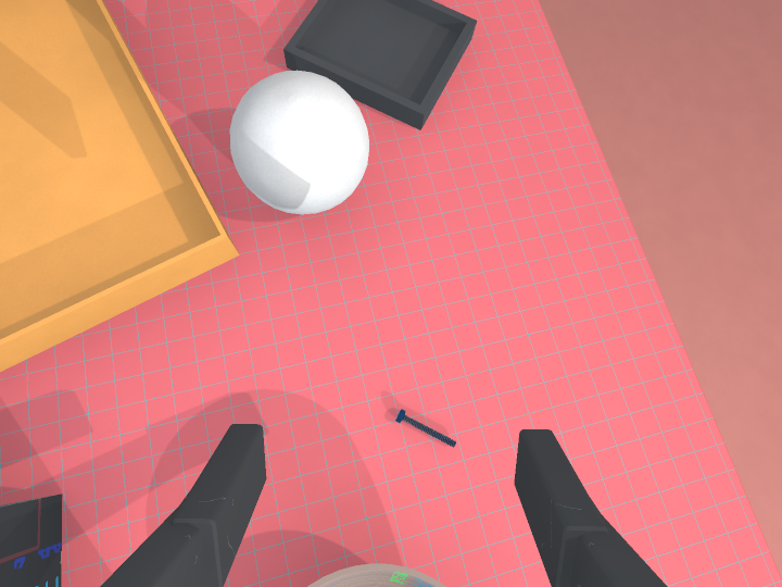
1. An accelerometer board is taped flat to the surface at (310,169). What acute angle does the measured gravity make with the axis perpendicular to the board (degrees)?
Approx. 50 deg
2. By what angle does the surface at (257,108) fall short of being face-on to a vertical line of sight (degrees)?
Approx. 27 deg
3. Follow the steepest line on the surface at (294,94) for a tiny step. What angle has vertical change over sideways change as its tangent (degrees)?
Approx. 7 deg
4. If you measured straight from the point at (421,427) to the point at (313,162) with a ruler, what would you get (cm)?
Approx. 11.2 centimetres
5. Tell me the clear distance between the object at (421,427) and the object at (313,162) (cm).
Approx. 8.9 centimetres
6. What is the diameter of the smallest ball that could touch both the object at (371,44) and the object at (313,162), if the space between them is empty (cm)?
Approx. 2.6 centimetres
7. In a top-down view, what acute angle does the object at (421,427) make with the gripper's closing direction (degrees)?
Approx. 26 deg
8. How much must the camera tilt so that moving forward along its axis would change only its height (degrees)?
Approx. 17 deg
